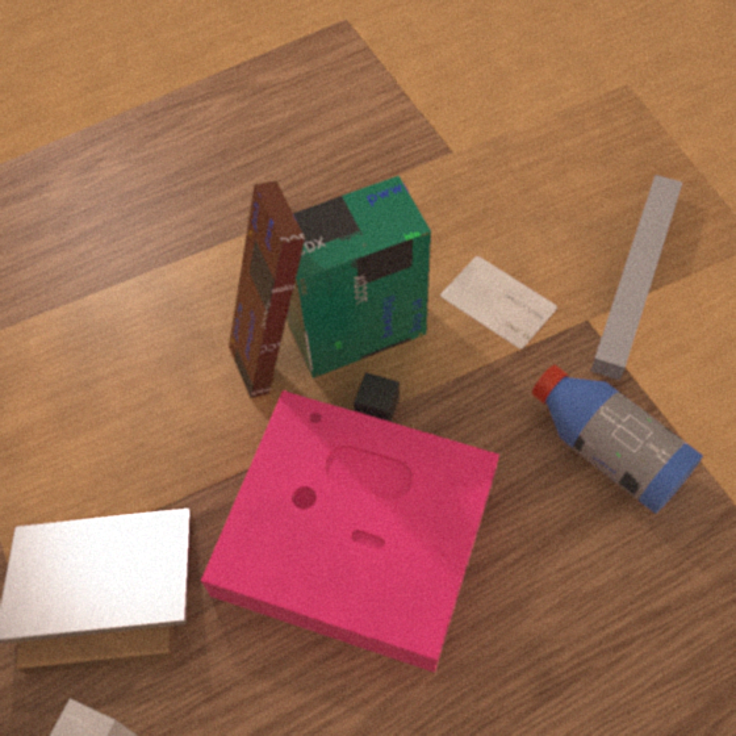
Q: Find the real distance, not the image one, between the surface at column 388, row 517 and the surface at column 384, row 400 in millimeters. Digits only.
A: 101
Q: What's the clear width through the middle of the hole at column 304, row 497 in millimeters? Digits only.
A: 18
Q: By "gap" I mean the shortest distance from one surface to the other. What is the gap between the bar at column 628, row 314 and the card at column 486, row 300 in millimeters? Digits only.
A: 43
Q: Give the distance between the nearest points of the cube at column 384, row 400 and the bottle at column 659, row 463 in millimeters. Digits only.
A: 104
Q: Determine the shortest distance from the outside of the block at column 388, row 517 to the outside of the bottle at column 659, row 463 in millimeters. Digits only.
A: 53
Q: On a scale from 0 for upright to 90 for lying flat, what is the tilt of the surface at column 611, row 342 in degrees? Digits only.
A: 90
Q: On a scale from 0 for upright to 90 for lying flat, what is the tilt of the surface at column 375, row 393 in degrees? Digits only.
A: 90
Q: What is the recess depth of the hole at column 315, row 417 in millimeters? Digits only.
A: 5
